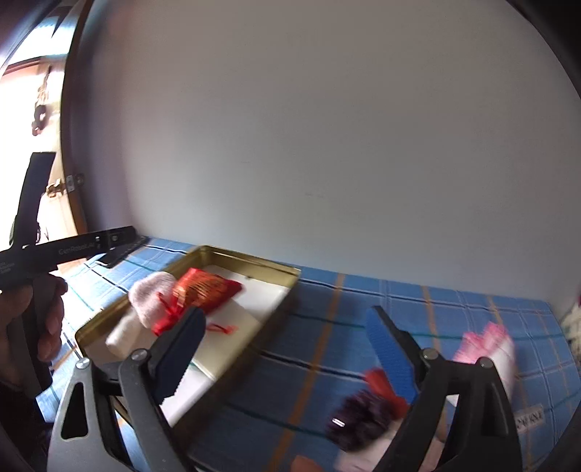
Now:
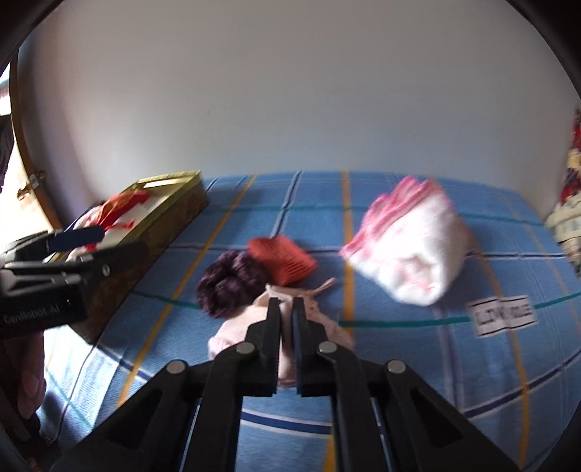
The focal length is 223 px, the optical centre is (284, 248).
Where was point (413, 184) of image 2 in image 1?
[495, 330]
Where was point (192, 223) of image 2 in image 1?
[287, 328]
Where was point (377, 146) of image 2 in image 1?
[457, 269]
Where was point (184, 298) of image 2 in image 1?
[307, 426]
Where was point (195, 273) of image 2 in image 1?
[312, 398]
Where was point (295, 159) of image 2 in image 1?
[385, 269]
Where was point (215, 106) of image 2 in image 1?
[320, 192]
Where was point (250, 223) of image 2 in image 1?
[355, 345]
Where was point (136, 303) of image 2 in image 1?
[240, 422]
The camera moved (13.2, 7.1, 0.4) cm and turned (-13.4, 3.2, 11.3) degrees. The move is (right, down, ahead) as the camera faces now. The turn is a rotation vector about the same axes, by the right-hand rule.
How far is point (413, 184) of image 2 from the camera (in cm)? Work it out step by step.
Match in image 1: (495, 330)
Lens distortion: too large to triangulate
Depth ≈ 18.8 cm
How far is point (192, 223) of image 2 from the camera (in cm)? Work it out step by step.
Match in image 1: (287, 328)
Lens distortion: too large to triangulate
Depth ≈ 29.4 cm
